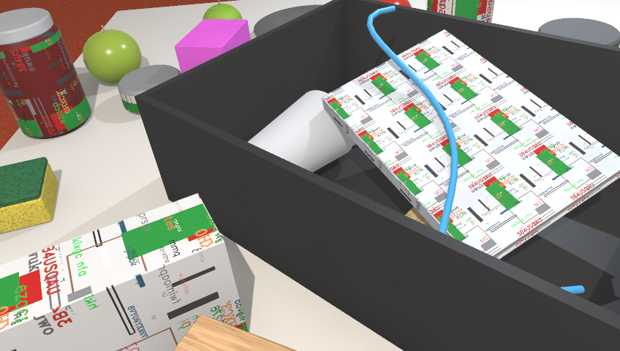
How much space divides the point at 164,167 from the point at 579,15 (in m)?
0.696

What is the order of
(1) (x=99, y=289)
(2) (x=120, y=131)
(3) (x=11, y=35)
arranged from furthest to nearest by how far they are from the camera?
1. (2) (x=120, y=131)
2. (3) (x=11, y=35)
3. (1) (x=99, y=289)

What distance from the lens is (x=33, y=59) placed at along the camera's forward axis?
0.576 meters

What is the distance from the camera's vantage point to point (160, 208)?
0.352 metres

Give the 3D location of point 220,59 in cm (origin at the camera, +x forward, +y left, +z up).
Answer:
(49.6, 8.8, 11.4)

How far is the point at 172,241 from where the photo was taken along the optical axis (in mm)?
324

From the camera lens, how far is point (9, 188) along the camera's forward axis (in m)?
0.497

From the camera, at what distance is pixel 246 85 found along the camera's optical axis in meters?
0.535

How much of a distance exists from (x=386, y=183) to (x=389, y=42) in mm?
190

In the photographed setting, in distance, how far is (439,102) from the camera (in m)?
0.454

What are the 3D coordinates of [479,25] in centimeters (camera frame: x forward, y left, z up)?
(51.1, -17.2, 15.2)

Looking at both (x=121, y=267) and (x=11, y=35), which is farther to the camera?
(x=11, y=35)

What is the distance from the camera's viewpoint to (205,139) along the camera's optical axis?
39.8 centimetres

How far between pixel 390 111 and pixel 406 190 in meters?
0.084

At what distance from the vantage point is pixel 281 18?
0.867 metres

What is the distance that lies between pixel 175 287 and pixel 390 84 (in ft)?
0.899

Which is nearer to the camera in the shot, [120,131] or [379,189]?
[379,189]

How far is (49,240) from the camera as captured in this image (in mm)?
485

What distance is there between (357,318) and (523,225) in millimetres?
141

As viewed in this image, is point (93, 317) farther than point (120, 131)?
No

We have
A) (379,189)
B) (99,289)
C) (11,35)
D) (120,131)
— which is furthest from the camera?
(120,131)

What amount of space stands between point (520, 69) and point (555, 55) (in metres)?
0.037

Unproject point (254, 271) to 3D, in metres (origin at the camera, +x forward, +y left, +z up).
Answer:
(0.432, 0.047, -0.082)
